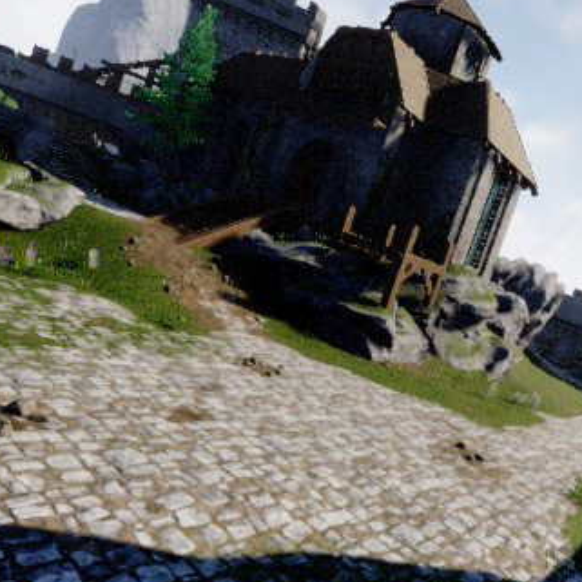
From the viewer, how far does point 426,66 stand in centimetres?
2797

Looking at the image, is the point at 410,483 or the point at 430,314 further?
the point at 430,314

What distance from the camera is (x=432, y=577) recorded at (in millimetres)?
6963

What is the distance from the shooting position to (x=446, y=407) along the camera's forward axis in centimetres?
1631

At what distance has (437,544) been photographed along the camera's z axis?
7.84m

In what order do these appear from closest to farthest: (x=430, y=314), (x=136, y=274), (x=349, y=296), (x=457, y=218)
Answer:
(x=136, y=274), (x=349, y=296), (x=430, y=314), (x=457, y=218)

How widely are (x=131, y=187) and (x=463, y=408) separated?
63.8 ft

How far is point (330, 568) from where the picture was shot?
661 cm

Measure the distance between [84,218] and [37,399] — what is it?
13296 millimetres

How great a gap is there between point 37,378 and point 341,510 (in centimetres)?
504

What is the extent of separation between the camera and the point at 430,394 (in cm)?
1741

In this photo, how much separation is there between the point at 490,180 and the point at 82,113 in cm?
4059

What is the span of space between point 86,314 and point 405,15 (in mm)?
23396

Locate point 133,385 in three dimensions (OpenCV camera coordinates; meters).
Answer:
(-2.60, 1.63, 10.41)

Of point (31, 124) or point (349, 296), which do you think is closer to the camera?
point (349, 296)

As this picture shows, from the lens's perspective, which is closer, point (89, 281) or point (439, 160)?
point (89, 281)

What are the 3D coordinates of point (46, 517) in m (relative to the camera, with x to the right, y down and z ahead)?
(-2.33, 2.23, 6.03)

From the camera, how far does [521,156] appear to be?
1130 inches

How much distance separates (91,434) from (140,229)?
47.1 feet

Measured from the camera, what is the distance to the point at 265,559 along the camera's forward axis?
6.45 metres

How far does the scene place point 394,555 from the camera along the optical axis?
727 centimetres

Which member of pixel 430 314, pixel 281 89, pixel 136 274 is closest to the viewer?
pixel 136 274

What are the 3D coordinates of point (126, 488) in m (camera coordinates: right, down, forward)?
(-1.83, 2.28, 6.95)
